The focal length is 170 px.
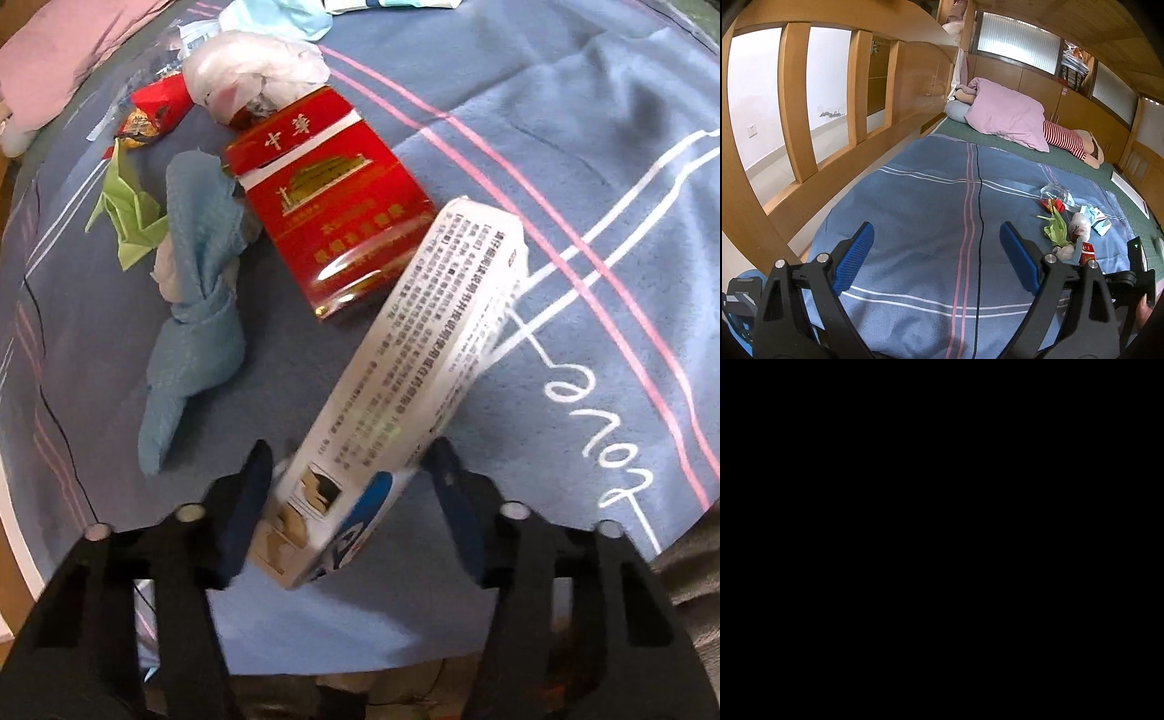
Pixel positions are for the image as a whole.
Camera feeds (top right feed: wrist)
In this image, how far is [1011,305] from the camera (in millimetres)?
183

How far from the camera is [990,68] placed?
1086 mm

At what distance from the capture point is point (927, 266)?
22.8 cm

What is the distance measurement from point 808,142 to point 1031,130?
0.903m

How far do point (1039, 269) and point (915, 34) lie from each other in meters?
0.510

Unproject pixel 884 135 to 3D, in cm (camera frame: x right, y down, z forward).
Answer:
(-12.9, -10.5, 40.0)

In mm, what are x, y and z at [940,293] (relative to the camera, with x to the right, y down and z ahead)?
(6, 159, 195)

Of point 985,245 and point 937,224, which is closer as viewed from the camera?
point 985,245

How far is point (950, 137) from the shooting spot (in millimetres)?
683

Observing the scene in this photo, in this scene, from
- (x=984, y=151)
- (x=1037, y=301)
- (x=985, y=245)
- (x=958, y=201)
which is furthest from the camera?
(x=984, y=151)

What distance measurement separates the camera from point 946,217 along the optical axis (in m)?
0.321

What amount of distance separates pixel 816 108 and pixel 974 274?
5.876ft

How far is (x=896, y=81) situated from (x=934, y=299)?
447 mm

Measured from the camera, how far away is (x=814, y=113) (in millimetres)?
1233

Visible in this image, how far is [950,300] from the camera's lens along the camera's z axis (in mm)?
188

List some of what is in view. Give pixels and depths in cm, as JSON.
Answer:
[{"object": "bed", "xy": [921, 193], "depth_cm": 36.7}]

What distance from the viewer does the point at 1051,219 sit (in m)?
0.306

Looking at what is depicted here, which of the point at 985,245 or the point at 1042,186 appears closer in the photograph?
the point at 985,245
